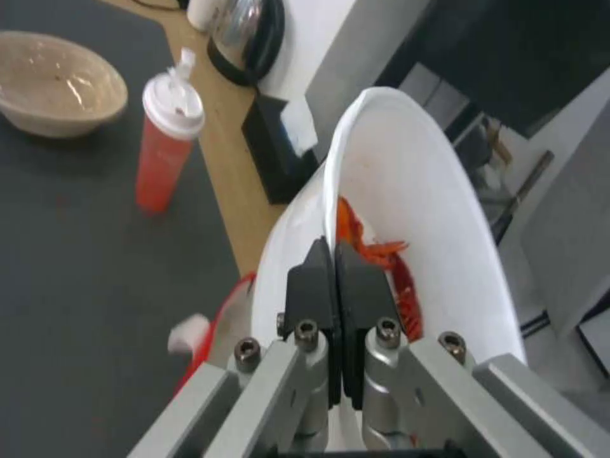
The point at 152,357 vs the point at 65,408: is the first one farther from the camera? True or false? true
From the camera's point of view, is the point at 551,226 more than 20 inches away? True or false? true
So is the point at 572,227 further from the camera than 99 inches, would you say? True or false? false
